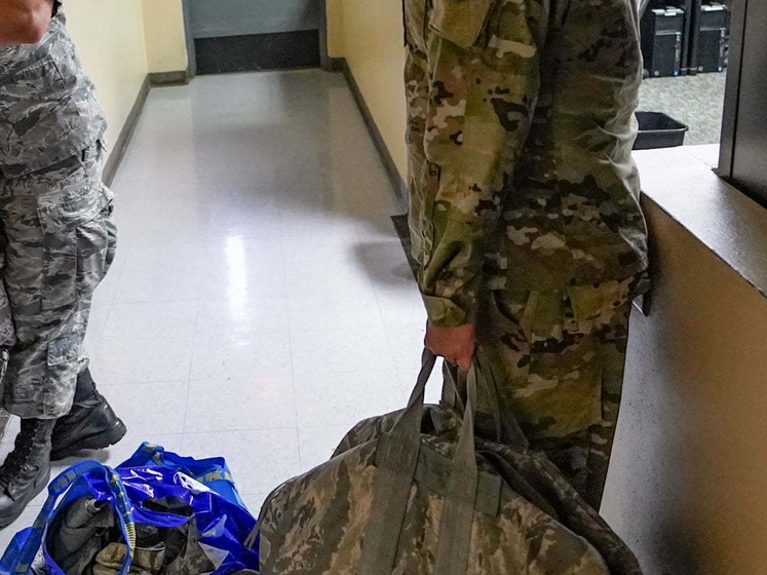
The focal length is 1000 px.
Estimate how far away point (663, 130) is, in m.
2.812
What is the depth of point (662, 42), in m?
5.652
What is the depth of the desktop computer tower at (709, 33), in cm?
575.4
